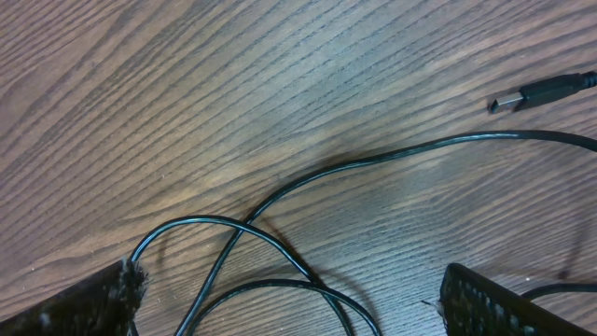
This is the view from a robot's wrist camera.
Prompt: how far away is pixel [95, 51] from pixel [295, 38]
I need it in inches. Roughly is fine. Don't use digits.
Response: Five inches.

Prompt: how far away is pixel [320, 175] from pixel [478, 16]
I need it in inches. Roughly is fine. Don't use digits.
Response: Five inches.

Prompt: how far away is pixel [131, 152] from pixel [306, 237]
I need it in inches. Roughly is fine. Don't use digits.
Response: Five inches.

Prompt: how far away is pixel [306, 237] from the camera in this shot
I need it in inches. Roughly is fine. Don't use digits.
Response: Eight inches.

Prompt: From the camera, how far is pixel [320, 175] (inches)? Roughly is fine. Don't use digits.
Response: Seven inches.

